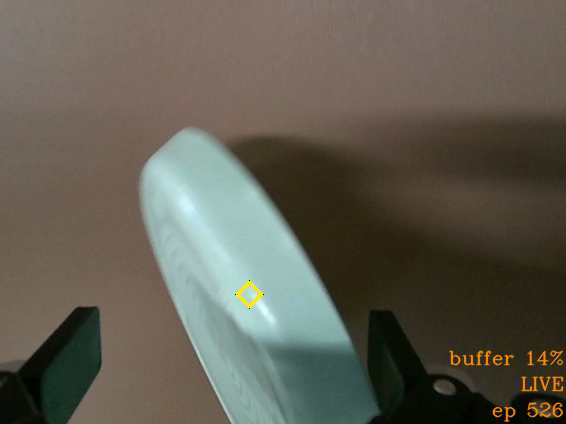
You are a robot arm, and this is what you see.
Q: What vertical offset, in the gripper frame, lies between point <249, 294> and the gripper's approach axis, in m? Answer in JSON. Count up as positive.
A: {"up_m": 0.024}
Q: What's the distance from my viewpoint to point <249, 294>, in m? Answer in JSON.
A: {"result_m": 0.127}
